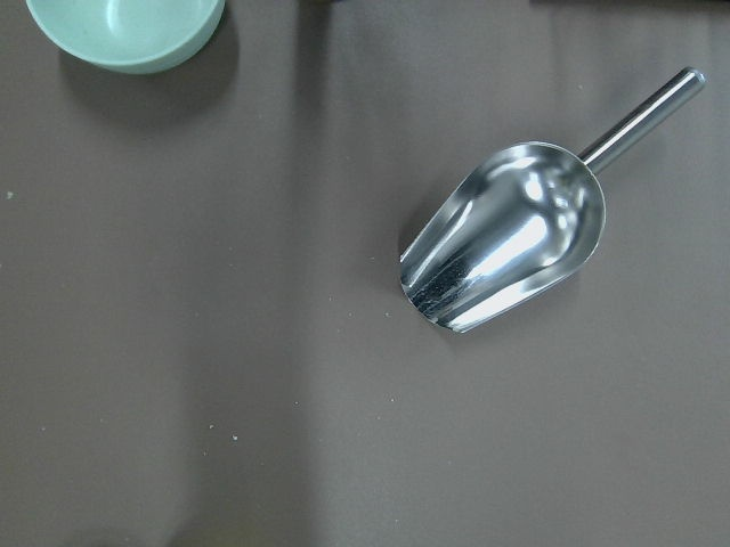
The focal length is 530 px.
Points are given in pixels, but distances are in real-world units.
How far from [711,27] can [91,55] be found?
1.497 feet

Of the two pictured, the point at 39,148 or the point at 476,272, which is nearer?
the point at 476,272

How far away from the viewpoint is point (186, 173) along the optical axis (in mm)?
396

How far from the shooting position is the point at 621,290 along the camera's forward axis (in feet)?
1.29

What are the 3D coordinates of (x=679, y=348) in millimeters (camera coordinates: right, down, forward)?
(232, 57, 390)

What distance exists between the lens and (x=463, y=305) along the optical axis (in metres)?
0.37

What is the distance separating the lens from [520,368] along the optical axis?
1.277 ft

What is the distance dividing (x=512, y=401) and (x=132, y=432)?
11.00 inches

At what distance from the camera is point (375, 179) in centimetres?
39.6

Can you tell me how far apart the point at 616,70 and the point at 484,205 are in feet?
0.51

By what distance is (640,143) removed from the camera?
0.40 m

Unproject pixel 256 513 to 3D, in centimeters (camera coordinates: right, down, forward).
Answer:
(-8.0, 17.6, 38.4)

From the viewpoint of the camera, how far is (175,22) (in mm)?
392

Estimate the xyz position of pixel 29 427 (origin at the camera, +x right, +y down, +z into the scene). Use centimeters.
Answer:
(-24.8, 11.5, 38.6)

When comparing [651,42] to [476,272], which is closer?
[476,272]

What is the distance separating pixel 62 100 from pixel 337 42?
8.37 inches

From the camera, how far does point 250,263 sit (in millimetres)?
392

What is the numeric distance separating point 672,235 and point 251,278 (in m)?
0.32

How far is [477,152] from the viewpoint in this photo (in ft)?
1.30

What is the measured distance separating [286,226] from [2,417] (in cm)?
25.2
